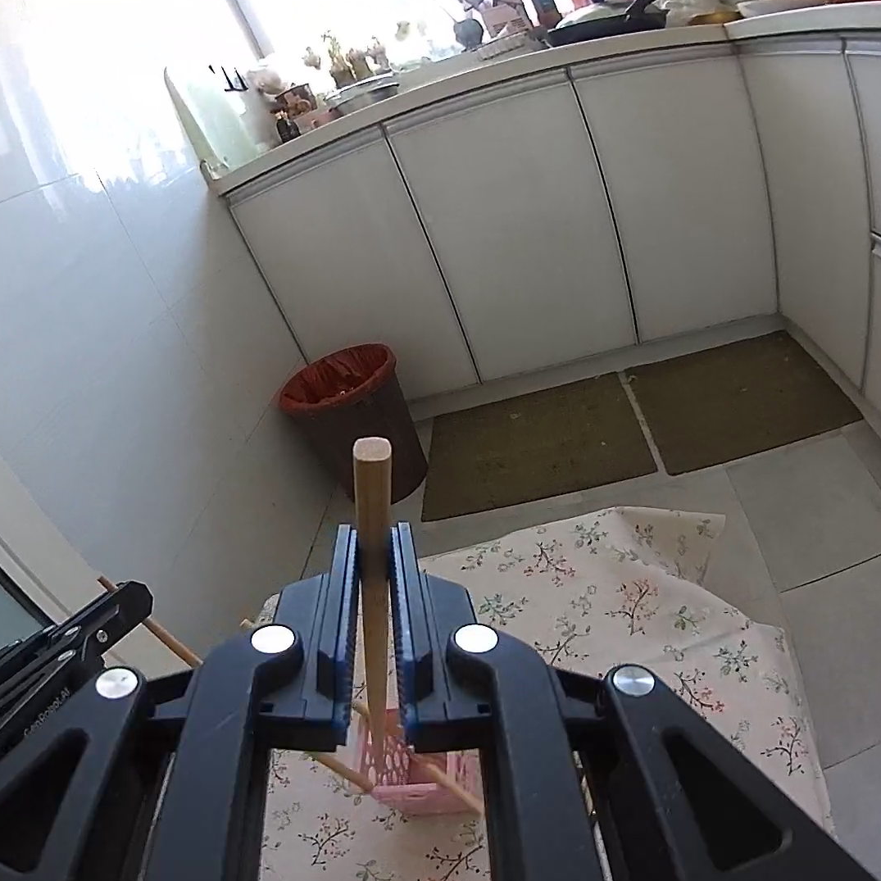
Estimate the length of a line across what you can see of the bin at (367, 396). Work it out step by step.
Physical size: about 21.6 cm
Edges: (309, 442), (409, 413)
Apparent size = sqrt((409 - 309)^2 + (442 - 413)^2) = 104 px
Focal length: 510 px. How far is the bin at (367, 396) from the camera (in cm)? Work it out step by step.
Distance from the camera = focal length * physical size / apparent size = 510 * 21.6 / 104 = 105.9 cm
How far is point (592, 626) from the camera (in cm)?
41.9
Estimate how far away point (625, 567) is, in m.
0.441
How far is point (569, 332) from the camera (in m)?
1.088
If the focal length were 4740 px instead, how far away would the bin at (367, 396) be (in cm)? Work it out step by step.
Distance from the camera = focal length * physical size / apparent size = 4740 * 21.6 / 104 = 984.5 cm
